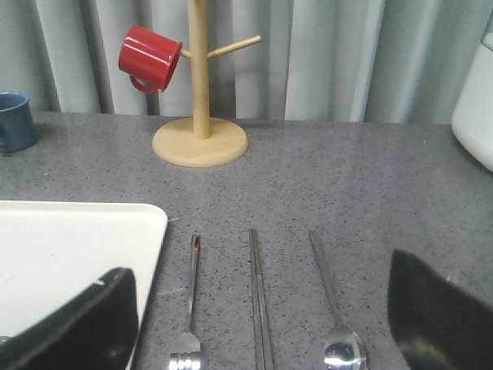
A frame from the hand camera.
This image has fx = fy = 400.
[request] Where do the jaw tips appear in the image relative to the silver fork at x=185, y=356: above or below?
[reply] The jaw tips appear above the silver fork at x=185, y=356 in the image.
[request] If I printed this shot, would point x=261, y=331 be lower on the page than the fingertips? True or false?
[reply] True.
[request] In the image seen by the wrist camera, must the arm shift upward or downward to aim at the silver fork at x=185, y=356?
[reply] Down, in the image.
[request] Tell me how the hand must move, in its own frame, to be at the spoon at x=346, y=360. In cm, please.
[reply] That's 7.0 centimetres to the right, 18.6 centimetres down and 16.7 centimetres forward.
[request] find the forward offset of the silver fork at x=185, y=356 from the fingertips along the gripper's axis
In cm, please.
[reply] 16.2 centimetres from the fingertips.
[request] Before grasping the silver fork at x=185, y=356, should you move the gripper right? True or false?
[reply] False.
